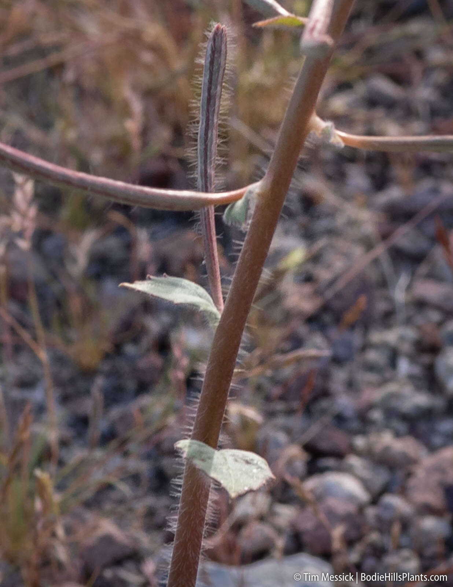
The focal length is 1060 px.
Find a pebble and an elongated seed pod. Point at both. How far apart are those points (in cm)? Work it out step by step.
Pebble: at (337, 488), depth ≈ 18.6 cm
Elongated seed pod: at (210, 151), depth ≈ 11.9 cm
Difference across the image ≈ 5.5 cm
Depth difference = 18.6 - 11.9 = 6.7 cm
Distance = √(difference across the image² + depth difference²) = √(5.5² + 6.7²) = 8.7 cm
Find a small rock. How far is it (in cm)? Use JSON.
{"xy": [407, 401], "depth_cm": 20.4}
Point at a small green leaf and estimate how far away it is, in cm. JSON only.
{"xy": [177, 293], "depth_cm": 11.6}
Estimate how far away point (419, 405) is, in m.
0.203
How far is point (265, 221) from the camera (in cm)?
11.3
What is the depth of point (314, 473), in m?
0.194
